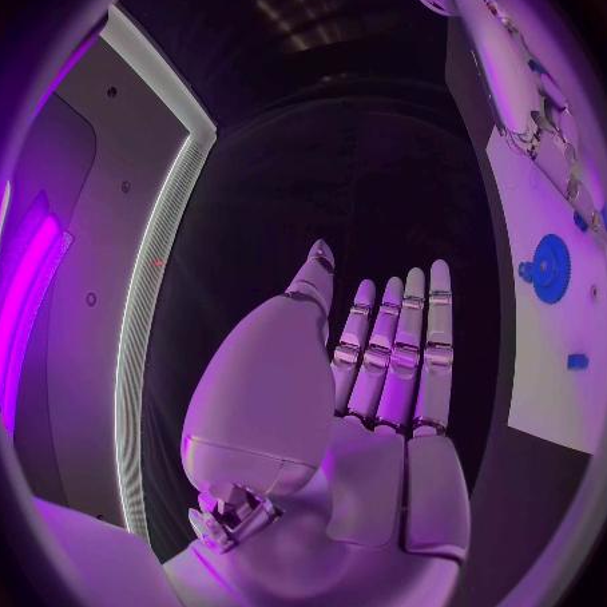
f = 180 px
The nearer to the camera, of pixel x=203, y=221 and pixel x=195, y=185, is pixel x=203, y=221.
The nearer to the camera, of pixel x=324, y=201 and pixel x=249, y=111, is pixel x=324, y=201.
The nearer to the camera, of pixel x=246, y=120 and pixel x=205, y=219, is pixel x=205, y=219.
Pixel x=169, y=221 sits 107 cm from the camera.
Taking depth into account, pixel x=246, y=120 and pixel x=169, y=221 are 91 cm apart.
